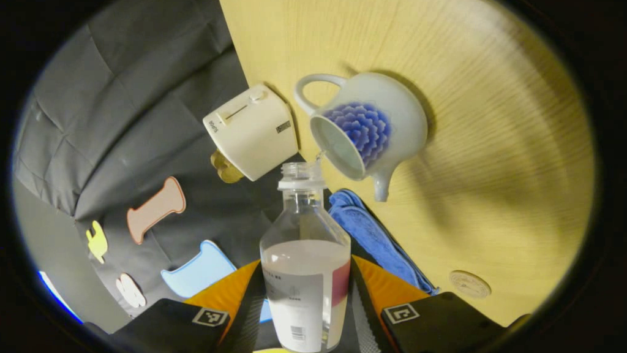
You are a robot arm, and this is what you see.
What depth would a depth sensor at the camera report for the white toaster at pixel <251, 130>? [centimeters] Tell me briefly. That's 36.3 centimetres.
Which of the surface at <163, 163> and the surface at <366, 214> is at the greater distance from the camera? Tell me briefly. That would be the surface at <163, 163>.
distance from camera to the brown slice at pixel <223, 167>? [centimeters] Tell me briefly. Roughly 43.4 centimetres.
